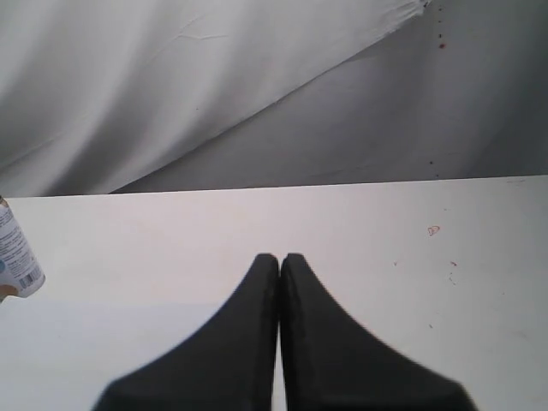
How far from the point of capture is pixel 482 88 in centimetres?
85.3

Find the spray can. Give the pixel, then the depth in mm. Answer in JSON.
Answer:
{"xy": [16, 253], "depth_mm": 549}

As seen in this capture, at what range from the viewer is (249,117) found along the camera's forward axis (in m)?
0.956

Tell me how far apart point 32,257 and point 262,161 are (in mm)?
548

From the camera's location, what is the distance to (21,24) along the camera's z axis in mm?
912

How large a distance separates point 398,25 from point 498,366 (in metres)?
0.640

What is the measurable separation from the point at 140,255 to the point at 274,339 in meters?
0.545

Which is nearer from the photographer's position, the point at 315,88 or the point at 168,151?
the point at 315,88

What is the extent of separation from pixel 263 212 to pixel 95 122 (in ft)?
1.868

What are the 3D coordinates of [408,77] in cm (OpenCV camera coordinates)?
(27.5, -22.7, 86.3)

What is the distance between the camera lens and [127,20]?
0.879 meters

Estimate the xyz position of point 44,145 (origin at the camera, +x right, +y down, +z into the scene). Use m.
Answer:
(-0.581, -0.110, 1.083)

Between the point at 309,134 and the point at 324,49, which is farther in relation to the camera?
the point at 309,134

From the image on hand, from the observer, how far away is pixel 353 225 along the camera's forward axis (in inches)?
23.05

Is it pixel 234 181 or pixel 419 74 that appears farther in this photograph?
pixel 234 181

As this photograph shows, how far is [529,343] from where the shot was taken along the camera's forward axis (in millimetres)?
389

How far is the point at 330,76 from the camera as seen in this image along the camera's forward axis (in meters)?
0.881

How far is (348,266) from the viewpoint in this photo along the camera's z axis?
20.29 inches
